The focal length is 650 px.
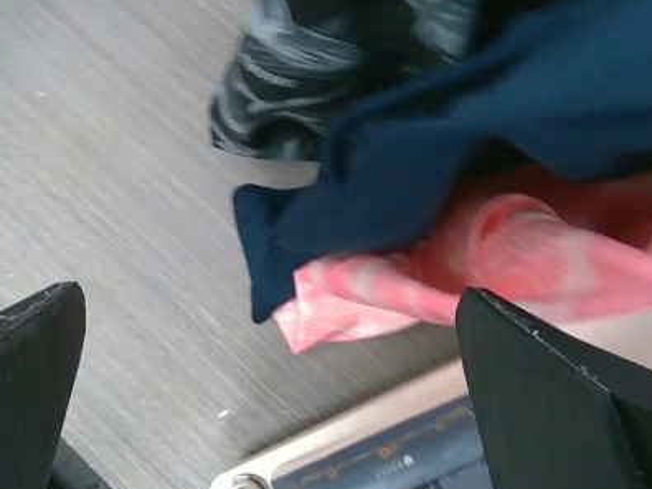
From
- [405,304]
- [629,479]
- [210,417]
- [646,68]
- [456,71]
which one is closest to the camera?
[629,479]

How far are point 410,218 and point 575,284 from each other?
76 millimetres

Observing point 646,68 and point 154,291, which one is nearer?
point 646,68

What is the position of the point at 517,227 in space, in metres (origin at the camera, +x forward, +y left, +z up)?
(0.204, -0.059, 0.005)

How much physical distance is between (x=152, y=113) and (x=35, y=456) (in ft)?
1.35

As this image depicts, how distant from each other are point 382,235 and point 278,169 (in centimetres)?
24.4

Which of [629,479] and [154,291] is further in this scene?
[154,291]

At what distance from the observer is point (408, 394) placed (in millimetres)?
414

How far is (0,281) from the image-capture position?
1.574ft

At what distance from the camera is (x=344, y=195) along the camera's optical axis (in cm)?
24.2

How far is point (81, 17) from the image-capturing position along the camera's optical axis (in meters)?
0.50

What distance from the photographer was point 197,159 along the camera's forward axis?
19.39 inches

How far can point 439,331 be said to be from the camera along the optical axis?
0.49 meters

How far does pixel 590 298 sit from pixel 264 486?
299 mm

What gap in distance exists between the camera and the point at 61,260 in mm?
483

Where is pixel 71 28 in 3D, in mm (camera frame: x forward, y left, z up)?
(497, 203, 172)

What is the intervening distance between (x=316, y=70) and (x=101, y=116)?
0.32 metres

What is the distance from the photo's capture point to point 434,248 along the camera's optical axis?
27.2 cm

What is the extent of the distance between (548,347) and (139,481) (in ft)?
1.43

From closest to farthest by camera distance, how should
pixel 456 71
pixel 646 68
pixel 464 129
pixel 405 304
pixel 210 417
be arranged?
pixel 646 68 → pixel 464 129 → pixel 456 71 → pixel 405 304 → pixel 210 417

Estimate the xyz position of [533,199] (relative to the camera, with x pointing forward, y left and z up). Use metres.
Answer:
(0.221, -0.069, 0.015)

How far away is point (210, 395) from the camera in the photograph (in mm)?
480
